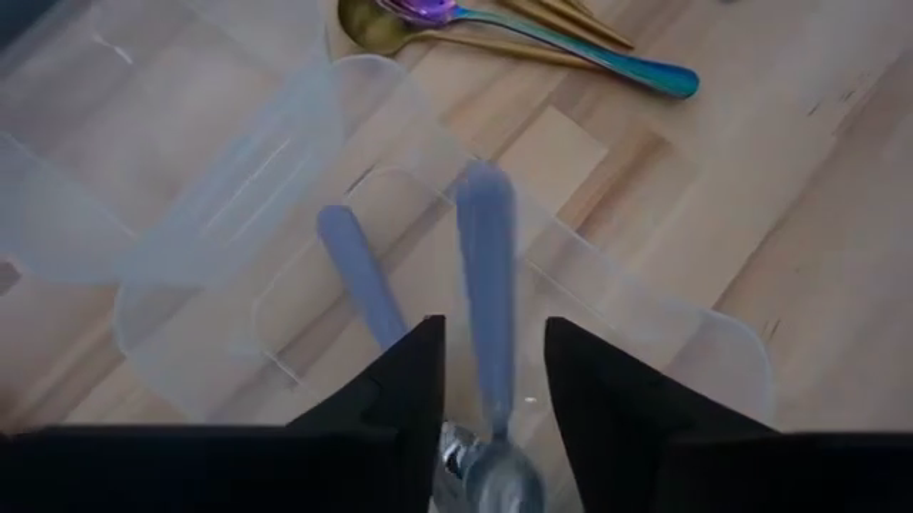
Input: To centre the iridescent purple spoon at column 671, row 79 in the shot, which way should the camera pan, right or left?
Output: Right
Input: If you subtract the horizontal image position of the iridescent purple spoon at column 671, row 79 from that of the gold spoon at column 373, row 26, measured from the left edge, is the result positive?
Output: No
